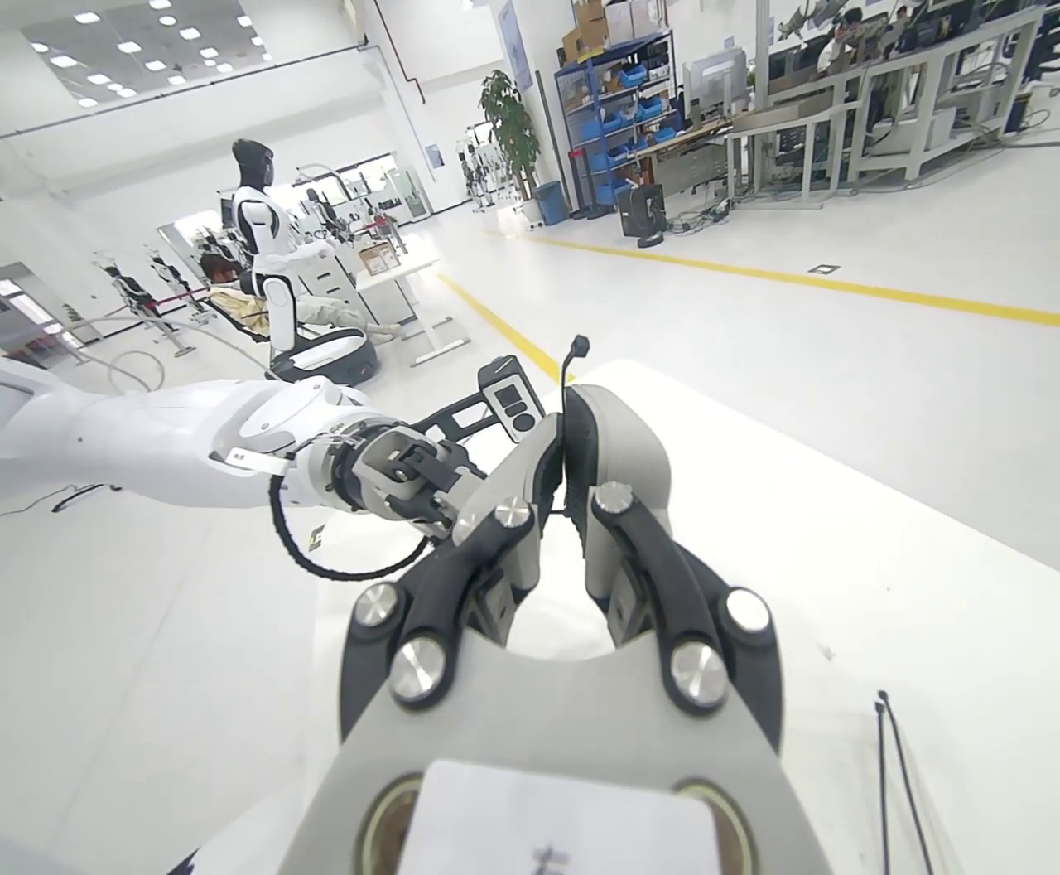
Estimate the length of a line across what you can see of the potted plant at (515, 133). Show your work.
Real span ~ 51.3 cm
Edge pixels: (496, 142), (532, 126)
Apparent span = sqrt((532 - 496)**2 + (142 - 126)**2) = 39 px
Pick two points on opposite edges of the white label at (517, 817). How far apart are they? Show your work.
Real span ~ 3.6 cm
Edge pixels: (413, 817), (711, 817)
Apparent span = 711 - 413 = 298 px
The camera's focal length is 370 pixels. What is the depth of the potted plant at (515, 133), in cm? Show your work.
Depth = focal length * real span / apparent span = 370 * 51.3 / 39 = 486.7 cm
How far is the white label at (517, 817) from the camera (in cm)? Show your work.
Depth = focal length * real span / apparent span = 370 * 3.6 / 298 = 4.5 cm
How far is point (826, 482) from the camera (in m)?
0.40
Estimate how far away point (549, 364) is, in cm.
220.3
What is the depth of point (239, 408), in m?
0.29
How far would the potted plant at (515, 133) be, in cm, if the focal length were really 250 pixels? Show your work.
Depth = focal length * real span / apparent span = 250 * 51.3 / 39 = 328.8 cm
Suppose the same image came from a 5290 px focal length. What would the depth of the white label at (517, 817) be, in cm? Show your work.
Depth = focal length * real span / apparent span = 5290 * 3.6 / 298 = 63.9 cm
